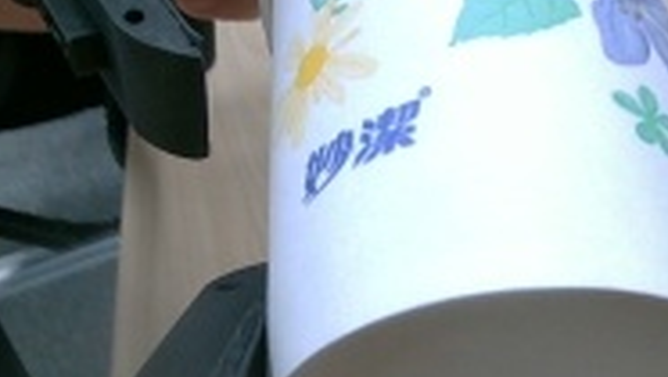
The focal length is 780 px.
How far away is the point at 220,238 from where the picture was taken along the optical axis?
29.5 centimetres

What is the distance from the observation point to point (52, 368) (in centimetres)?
122.1

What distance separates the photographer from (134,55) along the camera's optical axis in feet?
0.372

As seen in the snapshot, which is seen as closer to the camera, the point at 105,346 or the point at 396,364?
the point at 396,364

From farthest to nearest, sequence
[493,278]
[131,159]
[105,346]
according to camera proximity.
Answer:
[105,346] > [131,159] > [493,278]

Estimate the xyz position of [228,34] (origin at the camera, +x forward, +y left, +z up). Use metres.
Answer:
(0.415, 0.052, 0.077)

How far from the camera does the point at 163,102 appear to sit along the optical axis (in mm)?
117

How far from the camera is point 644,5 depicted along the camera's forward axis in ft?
0.242

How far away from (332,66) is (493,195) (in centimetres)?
2.3

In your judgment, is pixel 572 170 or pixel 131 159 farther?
pixel 131 159

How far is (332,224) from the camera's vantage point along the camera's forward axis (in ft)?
0.211

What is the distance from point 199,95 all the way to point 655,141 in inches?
2.73

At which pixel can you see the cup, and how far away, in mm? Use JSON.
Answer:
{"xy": [479, 149], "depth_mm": 61}

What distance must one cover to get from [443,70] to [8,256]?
1517 mm

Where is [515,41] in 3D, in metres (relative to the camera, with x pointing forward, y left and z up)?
(0.066, -0.016, 0.012)

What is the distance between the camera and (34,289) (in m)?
1.374

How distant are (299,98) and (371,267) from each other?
23 mm

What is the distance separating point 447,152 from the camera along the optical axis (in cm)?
6.2
